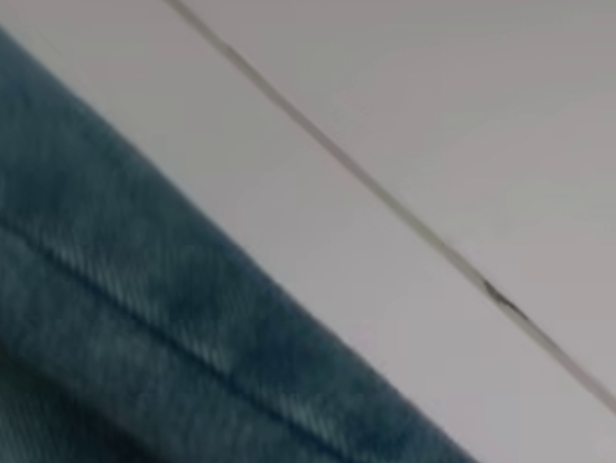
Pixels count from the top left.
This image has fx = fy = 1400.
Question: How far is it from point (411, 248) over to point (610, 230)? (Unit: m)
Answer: Approx. 0.072 m

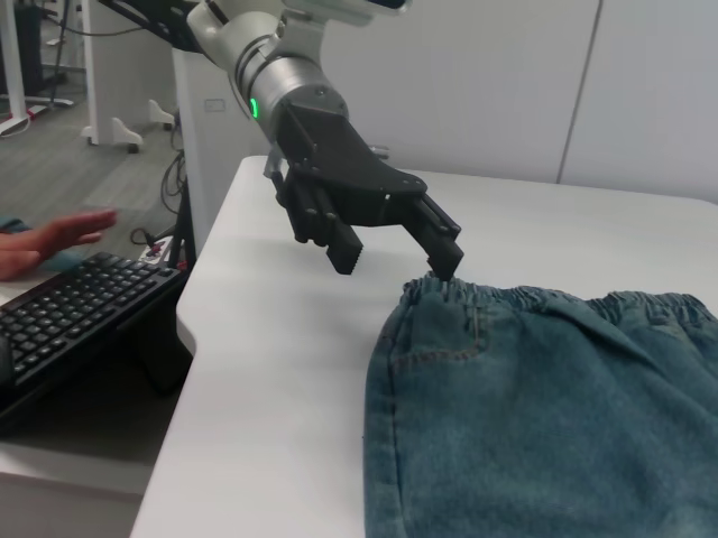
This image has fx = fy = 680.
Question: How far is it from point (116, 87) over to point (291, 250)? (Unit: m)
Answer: Approx. 2.382 m

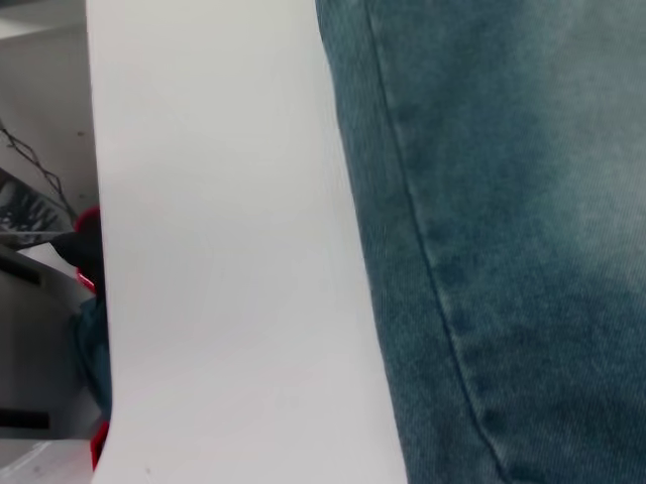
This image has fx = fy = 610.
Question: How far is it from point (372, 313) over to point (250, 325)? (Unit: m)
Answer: Approx. 0.047 m

